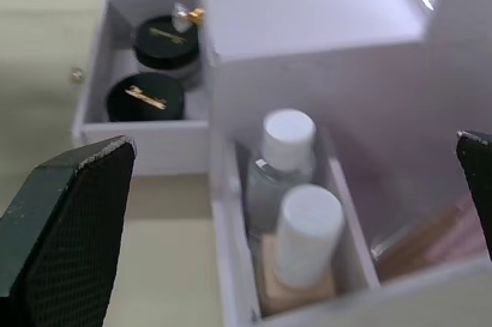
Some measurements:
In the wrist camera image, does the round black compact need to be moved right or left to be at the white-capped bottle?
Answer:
right
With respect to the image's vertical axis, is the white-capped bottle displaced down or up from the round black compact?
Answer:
down
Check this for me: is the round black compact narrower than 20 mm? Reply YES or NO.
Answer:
NO.
